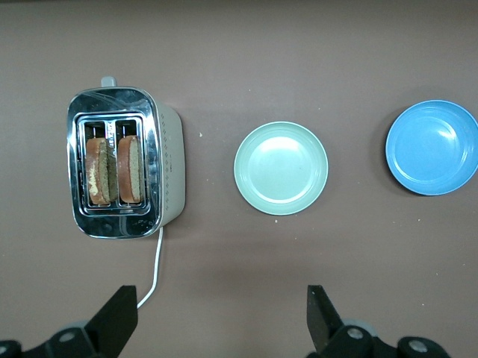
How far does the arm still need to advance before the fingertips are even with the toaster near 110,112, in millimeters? 307 millimeters.
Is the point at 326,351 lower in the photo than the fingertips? Yes.
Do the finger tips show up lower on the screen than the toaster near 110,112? Yes.
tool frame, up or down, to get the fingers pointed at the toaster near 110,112 Up.
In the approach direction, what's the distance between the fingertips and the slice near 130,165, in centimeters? 27.1 centimeters.
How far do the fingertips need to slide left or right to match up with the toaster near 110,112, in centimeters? 19.9 centimeters left.
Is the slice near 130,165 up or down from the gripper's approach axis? Up.
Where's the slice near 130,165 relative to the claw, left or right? Left.
